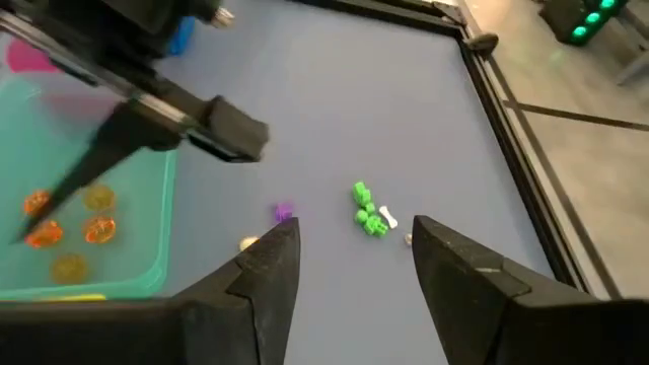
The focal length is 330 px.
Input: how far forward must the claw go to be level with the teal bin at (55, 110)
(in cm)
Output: ~21.8cm
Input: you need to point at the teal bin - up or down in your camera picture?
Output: up
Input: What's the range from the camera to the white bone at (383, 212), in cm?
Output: ~35.2cm
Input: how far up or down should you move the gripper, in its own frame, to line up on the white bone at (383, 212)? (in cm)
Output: down: 9.7cm
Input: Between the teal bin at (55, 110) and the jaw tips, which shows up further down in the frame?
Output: the jaw tips
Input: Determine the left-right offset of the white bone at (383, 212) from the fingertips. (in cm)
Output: right: 5.4cm
